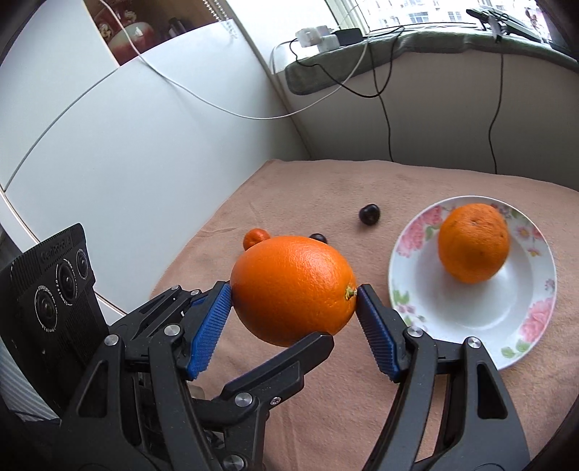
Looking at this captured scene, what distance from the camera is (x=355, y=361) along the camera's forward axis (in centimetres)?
16.8

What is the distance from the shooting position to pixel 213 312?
0.09 metres

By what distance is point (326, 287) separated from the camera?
0.10 m

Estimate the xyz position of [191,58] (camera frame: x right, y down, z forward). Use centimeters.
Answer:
(-20.8, -35.7, 33.1)

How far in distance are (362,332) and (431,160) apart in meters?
0.40

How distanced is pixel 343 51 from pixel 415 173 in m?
0.29

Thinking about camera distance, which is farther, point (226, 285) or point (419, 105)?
point (419, 105)

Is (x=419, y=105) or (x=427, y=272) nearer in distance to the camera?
(x=427, y=272)

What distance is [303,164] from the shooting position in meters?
0.45

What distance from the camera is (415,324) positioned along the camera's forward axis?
0.15 metres

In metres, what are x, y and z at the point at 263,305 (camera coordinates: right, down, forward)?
(-0.013, 0.036, 0.099)

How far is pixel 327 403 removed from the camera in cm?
14.9

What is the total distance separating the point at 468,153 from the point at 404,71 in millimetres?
205

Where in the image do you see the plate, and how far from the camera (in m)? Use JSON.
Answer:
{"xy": [409, 268], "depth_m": 0.186}

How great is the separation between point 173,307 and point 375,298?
0.410 feet

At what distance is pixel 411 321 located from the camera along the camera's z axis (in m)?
0.15

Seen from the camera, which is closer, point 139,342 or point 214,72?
point 139,342

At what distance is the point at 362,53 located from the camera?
0.31 meters
